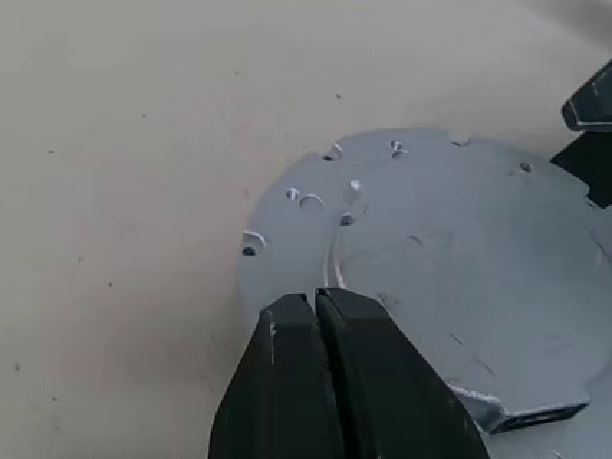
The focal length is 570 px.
Q: How far is the surface at (434, 197) from where the picture was taken? Answer in centimetres. Digits only.
A: 13.4
Q: How far is the surface at (253, 107) from where the picture was taken? Answer in centimetres. Digits only.
A: 17.6
Q: How far is the surface at (473, 433) from where the picture was taken? Answer in centimetres. Digits only.
A: 6.6
Q: How far is the surface at (198, 186) from where the picture was taken? Answer in centimetres. Digits only.
A: 15.4
